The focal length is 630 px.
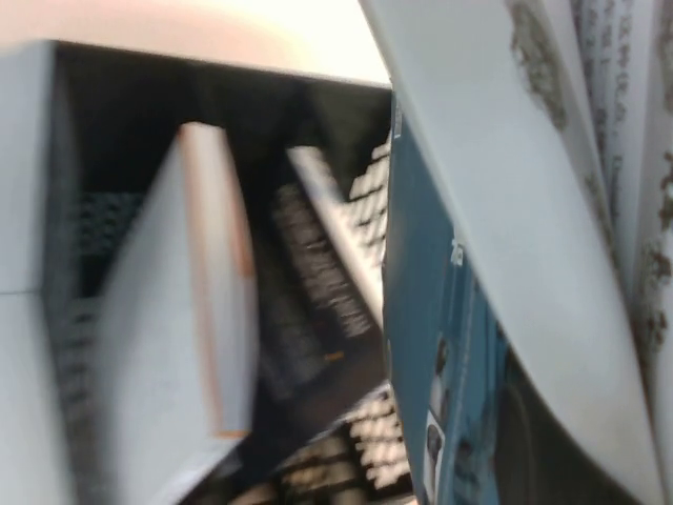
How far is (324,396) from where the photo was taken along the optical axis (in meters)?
0.356

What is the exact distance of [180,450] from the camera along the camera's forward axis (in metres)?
0.281

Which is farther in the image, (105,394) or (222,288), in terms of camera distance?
(105,394)

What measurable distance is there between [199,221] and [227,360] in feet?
0.214

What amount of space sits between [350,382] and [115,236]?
18.3cm

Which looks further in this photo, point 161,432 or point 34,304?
point 34,304

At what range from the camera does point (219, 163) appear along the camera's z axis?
1.004 ft

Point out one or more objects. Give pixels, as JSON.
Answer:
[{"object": "stand", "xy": [126, 116]}, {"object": "book", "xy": [505, 210]}]

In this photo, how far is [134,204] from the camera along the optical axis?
0.401m

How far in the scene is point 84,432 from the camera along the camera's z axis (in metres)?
0.413

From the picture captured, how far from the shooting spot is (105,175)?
38.6cm

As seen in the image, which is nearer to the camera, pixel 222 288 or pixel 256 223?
pixel 222 288

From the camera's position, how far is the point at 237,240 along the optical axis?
0.956ft

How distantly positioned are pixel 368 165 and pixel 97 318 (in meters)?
0.209

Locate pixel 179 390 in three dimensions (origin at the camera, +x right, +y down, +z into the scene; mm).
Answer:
(-70, 59, 289)

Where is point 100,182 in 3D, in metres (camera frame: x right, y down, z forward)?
(-0.141, -0.048, 0.388)

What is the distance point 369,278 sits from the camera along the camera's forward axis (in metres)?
0.345

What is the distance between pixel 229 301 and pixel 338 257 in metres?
0.096
